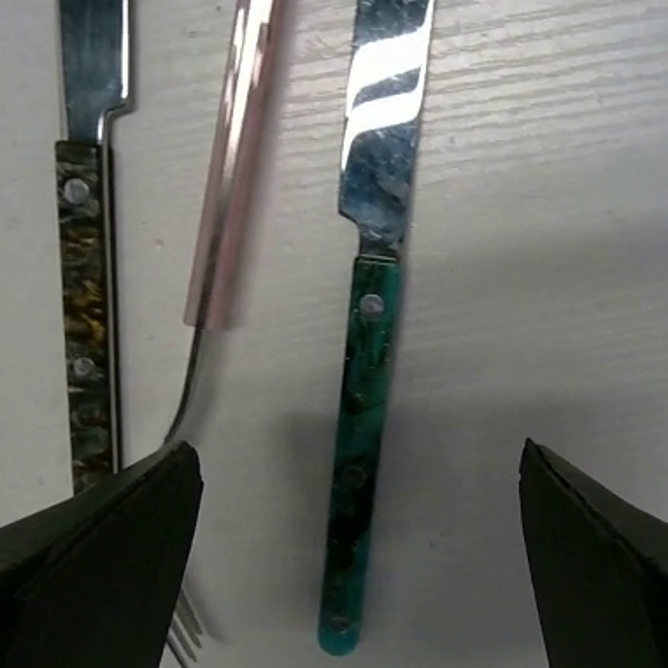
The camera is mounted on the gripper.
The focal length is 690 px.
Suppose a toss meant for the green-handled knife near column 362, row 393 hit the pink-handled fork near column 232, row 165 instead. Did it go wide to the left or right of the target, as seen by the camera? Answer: left
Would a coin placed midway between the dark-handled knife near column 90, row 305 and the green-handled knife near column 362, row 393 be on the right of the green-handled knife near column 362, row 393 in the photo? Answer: no
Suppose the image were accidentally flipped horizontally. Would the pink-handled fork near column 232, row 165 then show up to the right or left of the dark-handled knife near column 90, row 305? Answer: left
